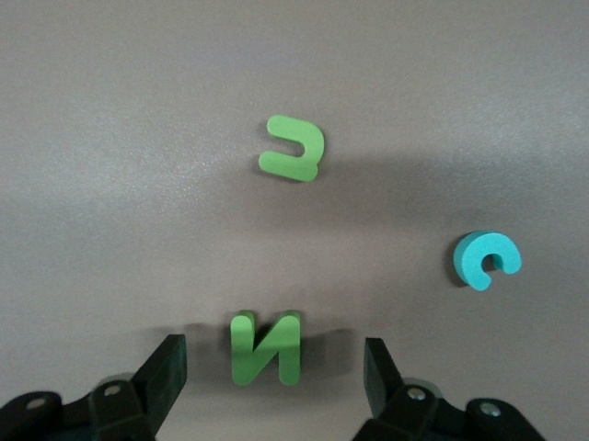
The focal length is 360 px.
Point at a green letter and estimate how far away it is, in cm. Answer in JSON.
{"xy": [282, 339], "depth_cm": 15.5}
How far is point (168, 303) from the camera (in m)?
0.157
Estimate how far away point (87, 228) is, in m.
0.153
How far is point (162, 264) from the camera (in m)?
0.155
